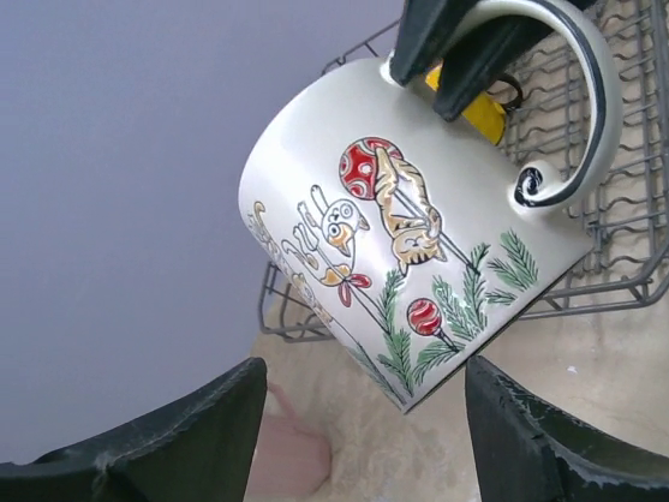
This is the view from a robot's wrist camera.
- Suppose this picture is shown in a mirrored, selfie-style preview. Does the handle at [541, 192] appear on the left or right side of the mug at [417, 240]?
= left
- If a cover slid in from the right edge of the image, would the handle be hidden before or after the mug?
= before
